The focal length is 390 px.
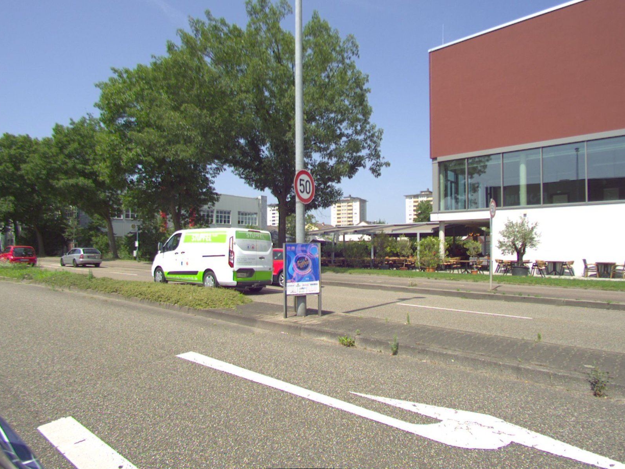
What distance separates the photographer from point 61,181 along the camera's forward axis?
34.2 meters

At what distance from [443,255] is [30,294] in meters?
18.7

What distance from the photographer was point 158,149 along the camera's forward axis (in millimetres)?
21702

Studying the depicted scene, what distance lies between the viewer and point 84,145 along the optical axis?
127ft

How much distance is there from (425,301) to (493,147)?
15831mm

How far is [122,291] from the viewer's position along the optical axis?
9.91 meters

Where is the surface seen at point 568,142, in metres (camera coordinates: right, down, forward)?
(13.63, -4.76, 20.89)

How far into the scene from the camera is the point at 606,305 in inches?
414

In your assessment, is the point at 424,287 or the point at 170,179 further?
the point at 170,179

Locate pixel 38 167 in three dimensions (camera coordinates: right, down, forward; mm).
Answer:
(-24843, -5950, 34990)

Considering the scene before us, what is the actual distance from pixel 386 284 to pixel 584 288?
21.9 feet

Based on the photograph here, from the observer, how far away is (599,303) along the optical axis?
10651 mm

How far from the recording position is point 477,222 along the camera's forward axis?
26827 millimetres

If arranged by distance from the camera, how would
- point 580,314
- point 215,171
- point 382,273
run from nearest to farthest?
point 580,314 < point 382,273 < point 215,171

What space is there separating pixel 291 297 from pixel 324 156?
966cm

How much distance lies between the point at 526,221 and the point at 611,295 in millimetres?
7533

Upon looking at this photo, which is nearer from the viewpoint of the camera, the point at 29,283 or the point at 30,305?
the point at 30,305

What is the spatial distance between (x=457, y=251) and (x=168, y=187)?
2367 cm

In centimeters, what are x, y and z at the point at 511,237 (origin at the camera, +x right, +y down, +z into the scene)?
(966, 14, 1909)

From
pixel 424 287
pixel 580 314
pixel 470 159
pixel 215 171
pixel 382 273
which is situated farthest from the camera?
pixel 215 171

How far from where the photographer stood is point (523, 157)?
2266cm

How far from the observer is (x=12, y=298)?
10740 millimetres

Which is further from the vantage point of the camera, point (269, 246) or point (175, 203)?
point (175, 203)
